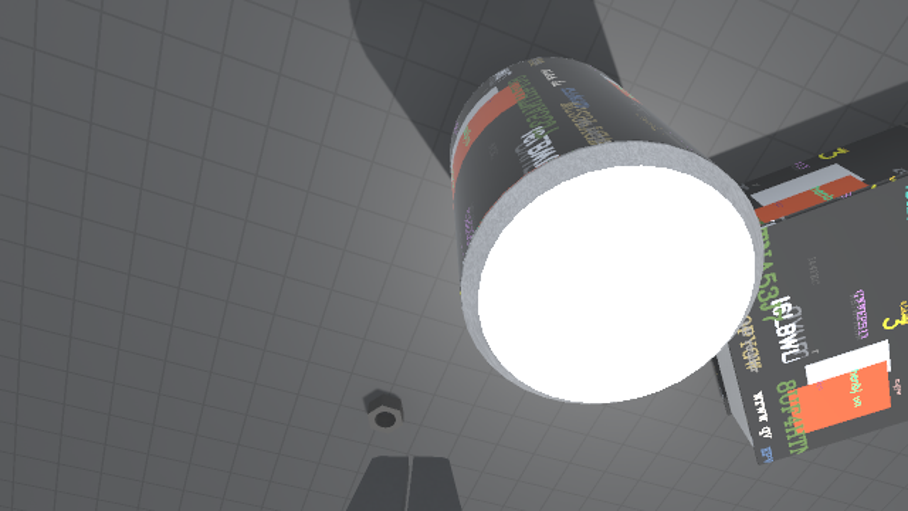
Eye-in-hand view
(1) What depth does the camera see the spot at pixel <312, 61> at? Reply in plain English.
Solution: Approximately 223mm.
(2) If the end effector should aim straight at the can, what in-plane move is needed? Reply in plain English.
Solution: The offset is 39mm to the right and 27mm up.
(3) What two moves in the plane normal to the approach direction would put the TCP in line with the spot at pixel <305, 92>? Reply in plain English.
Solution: Move the gripper 51mm to the left and 36mm up.
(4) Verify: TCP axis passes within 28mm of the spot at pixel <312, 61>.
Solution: no
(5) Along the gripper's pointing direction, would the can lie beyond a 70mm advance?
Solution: no
